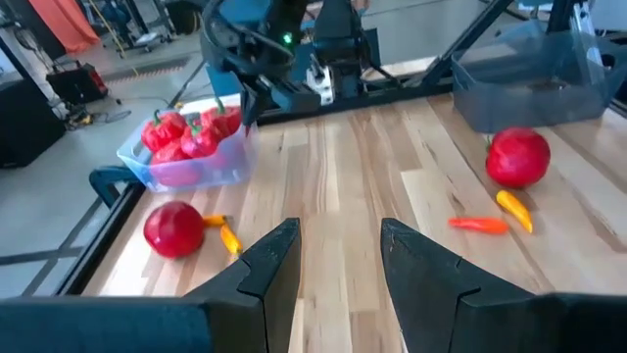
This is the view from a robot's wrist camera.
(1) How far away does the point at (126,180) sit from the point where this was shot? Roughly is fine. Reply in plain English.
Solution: That's 0.5 metres.
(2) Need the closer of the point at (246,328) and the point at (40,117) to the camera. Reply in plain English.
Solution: It looks like the point at (246,328) is nearer.
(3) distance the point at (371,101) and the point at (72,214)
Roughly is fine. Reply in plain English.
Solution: Just about 2.3 metres.
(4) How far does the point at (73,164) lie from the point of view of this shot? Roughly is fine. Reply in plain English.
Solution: Close to 2.6 metres.
